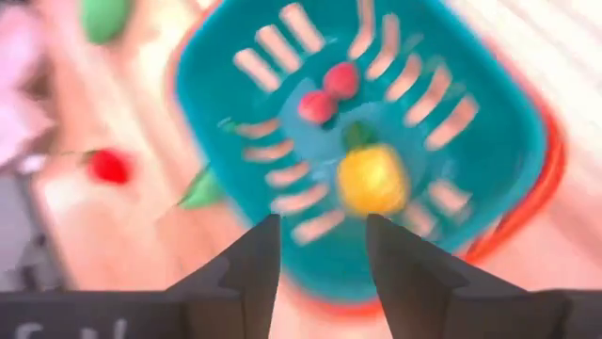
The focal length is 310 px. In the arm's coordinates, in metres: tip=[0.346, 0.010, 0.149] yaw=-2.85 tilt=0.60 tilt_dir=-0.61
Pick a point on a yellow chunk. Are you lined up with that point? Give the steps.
Yellow chunk: pixel (372, 179)
Where the gripper would land if lowered vertically: (384, 211)
Error right in the image ≈ -0.002 m
Error up in the image ≈ 0.024 m
Image right, in the arm's axes = (cos(yaw), sin(yaw)) = (cos(-2.85), sin(-2.85)) = (-0.958, -0.287)
Image up, in the arm's axes = (-sin(yaw), cos(yaw)) = (0.287, -0.958)
Move = error right * image right + error up * image up = -0.002 * (-0.958, -0.287) + 0.024 * (0.287, -0.958) = (0.009, -0.022) m
Target = tip + move = (0.346, 0.010) + (0.009, -0.022) = (0.355, -0.012) m
Distance to move = sqrt(0.009^2 + (-0.022)^2) = 0.024 m
Lined up (within 0.02 m)? 0.024 >= 0.02, so no
